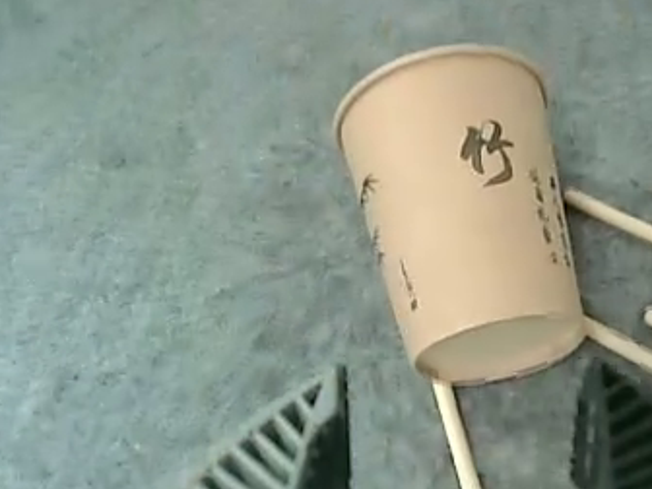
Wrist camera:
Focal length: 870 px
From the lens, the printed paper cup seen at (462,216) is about 24.8 cm away.
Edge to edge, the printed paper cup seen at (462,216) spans 5.9 cm.
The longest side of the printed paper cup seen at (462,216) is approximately 10.4 cm.
